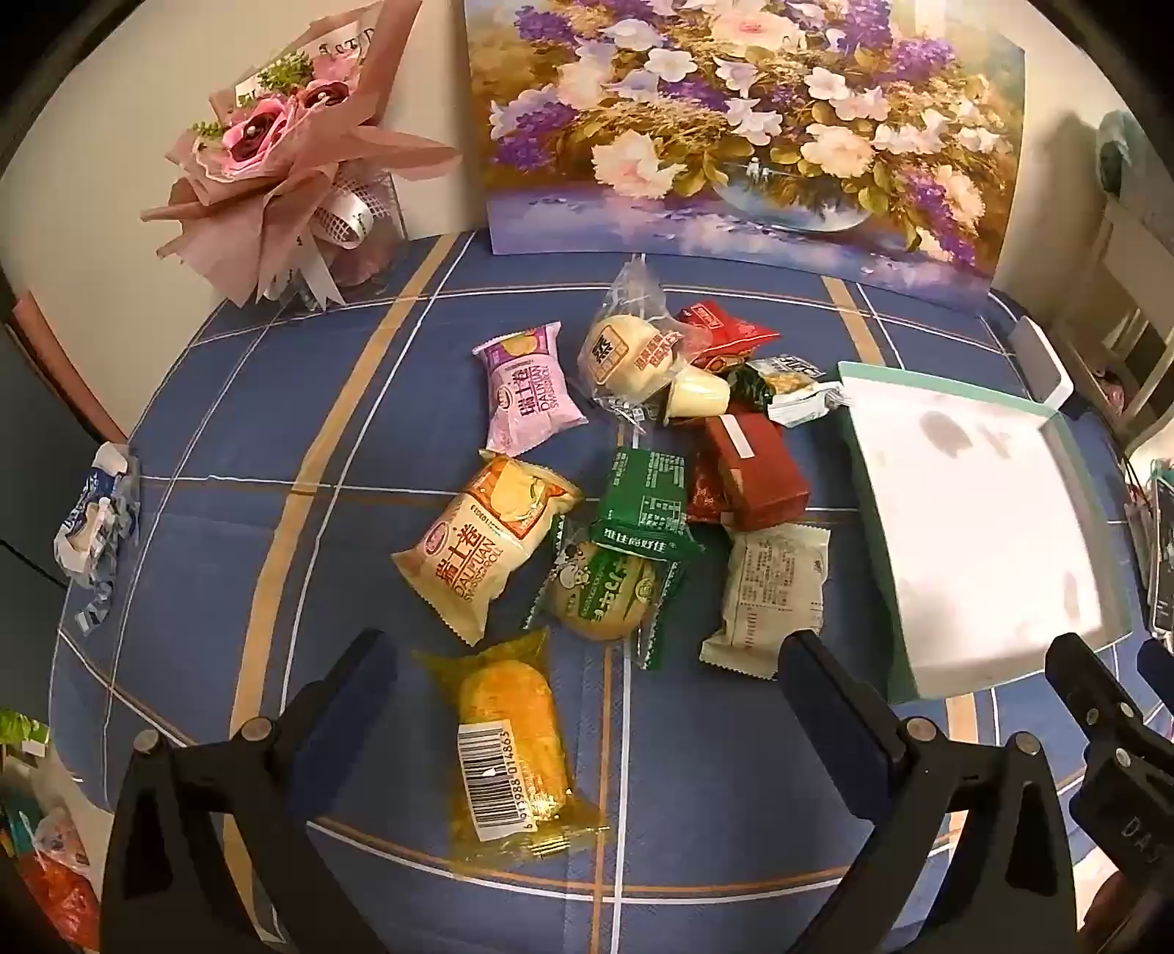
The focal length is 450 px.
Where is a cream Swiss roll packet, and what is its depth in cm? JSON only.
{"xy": [485, 544], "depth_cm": 21.8}
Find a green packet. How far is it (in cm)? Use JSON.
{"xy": [646, 507], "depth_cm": 20.7}
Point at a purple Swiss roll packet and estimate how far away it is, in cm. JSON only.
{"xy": [525, 390], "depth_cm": 26.5}
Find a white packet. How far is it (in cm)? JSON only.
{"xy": [771, 595], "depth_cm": 20.4}
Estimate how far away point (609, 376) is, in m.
0.26
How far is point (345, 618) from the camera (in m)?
0.23
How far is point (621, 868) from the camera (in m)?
0.16
